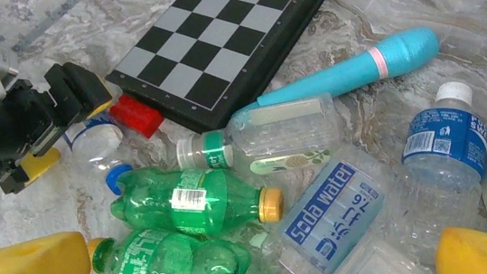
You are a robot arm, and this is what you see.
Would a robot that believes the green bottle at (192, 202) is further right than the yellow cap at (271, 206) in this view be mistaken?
yes
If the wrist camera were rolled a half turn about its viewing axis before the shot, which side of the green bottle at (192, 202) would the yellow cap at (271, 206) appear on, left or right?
left
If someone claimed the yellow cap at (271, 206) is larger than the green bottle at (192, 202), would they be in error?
yes
